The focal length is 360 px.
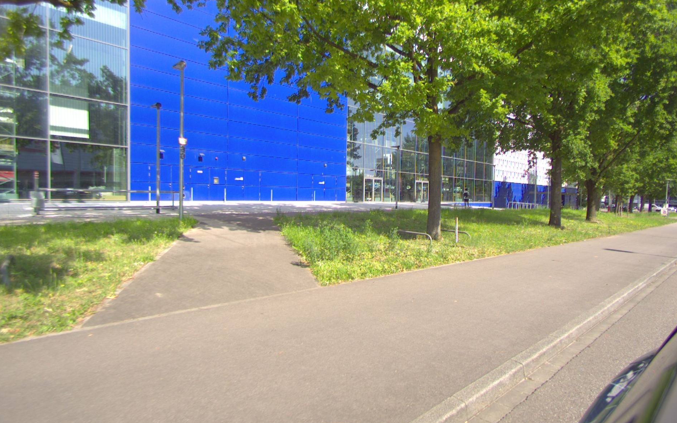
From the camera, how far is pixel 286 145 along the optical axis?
26532 mm

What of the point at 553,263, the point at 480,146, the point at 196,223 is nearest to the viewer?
the point at 553,263

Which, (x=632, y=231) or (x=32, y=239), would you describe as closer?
(x=32, y=239)

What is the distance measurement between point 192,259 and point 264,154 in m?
19.6

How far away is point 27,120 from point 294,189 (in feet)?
51.5

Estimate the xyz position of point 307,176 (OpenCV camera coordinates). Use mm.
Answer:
(-2470, -2660, 28021)

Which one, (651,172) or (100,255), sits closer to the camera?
(100,255)

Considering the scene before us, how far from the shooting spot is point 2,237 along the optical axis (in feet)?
23.7

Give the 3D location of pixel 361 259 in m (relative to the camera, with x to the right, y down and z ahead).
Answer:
(0.45, 0.93, 7.22)

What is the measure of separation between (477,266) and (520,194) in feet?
184

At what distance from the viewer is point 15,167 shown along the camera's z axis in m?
16.4

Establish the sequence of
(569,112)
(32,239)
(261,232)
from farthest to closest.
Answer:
(569,112), (261,232), (32,239)

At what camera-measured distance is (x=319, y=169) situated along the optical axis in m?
28.8

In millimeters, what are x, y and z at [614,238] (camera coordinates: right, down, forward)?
(11364, 1071, 14936)

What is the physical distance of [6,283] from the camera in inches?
171

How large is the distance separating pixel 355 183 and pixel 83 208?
43170 millimetres

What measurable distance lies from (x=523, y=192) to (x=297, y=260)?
196 feet

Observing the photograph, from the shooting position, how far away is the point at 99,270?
5.32m

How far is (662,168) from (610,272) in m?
46.2

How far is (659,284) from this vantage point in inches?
285

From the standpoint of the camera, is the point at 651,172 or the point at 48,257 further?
the point at 651,172

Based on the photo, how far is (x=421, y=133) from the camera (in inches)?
415

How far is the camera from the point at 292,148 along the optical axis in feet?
88.4
